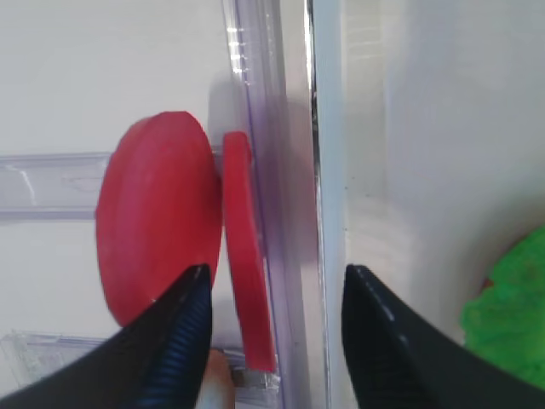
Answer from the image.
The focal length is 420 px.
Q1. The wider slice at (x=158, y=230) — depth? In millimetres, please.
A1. Its depth is about 128 mm.

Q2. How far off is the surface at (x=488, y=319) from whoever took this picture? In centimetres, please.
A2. I'd say 17.1 cm.

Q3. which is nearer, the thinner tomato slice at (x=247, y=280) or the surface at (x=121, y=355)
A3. The surface at (x=121, y=355) is nearer the lens.

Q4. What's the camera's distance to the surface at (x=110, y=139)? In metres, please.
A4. 0.196 m.

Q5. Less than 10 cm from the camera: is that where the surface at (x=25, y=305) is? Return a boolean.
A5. false

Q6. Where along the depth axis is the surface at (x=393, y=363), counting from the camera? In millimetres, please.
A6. 75 mm.

